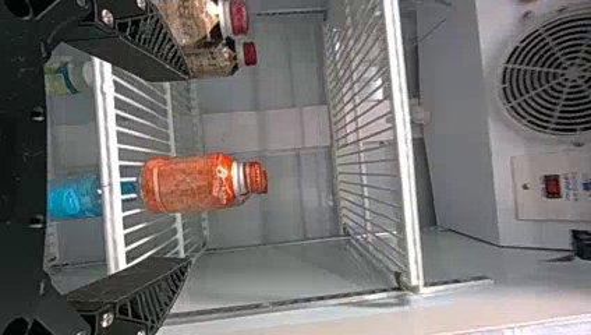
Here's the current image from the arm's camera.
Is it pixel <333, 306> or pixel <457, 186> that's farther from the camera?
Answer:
pixel <457, 186>
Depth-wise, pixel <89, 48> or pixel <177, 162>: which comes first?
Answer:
pixel <89, 48>
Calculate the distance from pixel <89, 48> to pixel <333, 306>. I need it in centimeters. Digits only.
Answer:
30.3
